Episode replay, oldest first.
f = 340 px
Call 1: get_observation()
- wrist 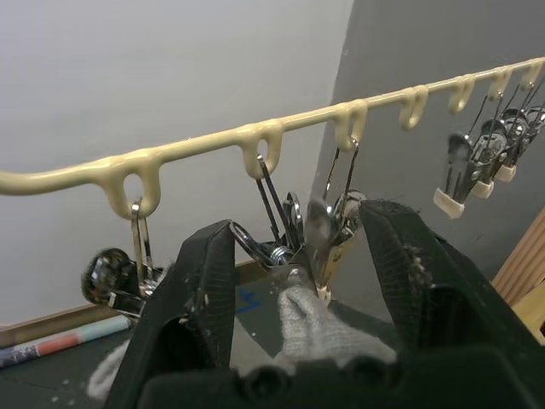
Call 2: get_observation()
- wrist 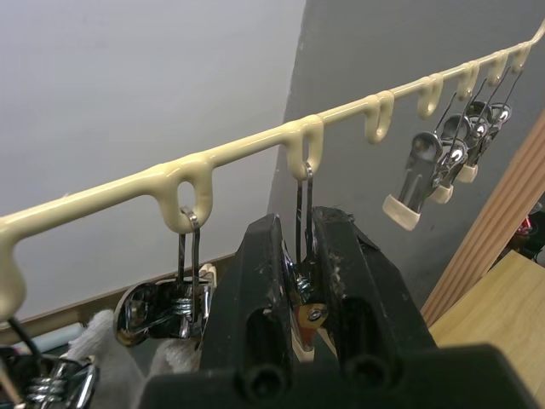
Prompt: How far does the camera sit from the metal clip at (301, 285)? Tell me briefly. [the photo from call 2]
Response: Looks like 10 cm.

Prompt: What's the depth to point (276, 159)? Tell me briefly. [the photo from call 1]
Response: About 11 cm from the camera.

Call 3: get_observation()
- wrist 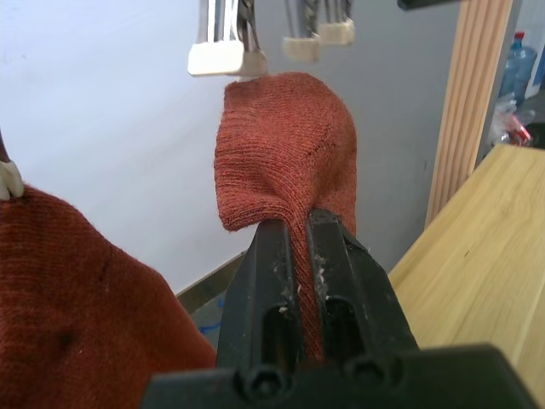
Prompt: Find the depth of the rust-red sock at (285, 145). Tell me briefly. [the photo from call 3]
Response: Roughly 10 cm.

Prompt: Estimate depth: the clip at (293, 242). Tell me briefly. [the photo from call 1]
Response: Somewhere near 12 cm.

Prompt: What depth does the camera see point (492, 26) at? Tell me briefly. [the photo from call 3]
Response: 34 cm or so.

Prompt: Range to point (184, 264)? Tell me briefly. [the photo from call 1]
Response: Estimated at 8 cm.

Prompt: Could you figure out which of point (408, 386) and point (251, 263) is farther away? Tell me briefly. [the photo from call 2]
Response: Point (251, 263) is the more distant one.

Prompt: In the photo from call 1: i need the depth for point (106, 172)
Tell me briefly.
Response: Somewhere near 8 cm.

